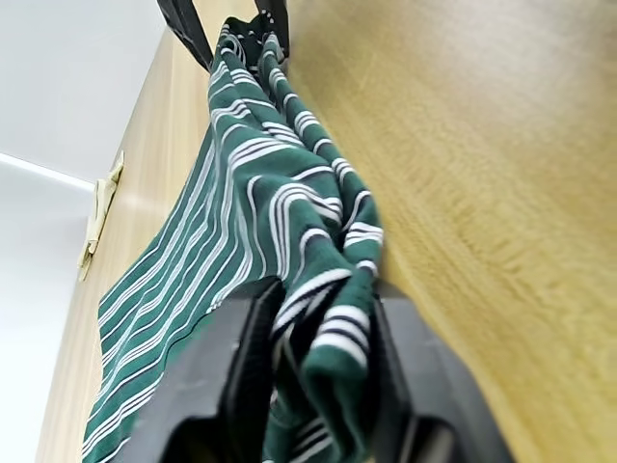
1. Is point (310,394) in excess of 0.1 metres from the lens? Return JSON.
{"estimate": false}
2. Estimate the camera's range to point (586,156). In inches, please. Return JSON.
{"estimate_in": 3.0}
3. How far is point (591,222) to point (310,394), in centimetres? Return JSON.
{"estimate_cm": 7.9}
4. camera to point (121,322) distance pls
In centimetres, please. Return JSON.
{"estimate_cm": 27.2}
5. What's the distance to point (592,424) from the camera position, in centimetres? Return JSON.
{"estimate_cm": 6.2}
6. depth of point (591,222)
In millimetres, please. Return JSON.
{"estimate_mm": 71}
